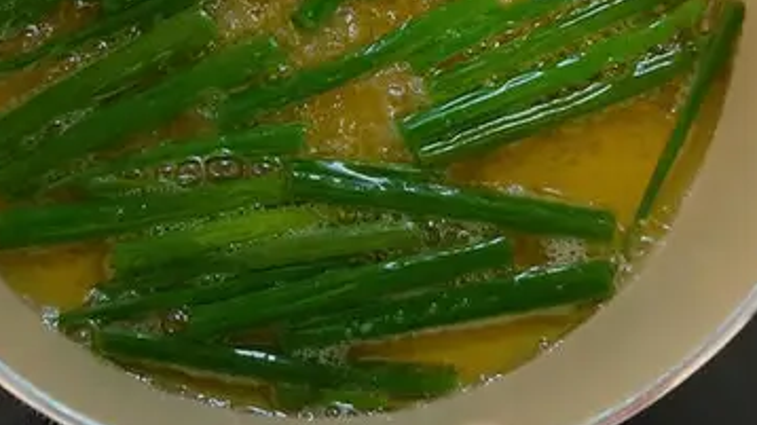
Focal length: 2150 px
I need to know if pixel (677,85) is closer than 300 millimetres to the camera. Answer: nope
What depth does the camera see the green scallion piece at (273,366) at? Give it in millimeters. Digits only. Answer: 413
What's the 3D distance pixel (624,206) to the green scallion piece at (273,366)? Give it in millimeters. Digits only. Answer: 78
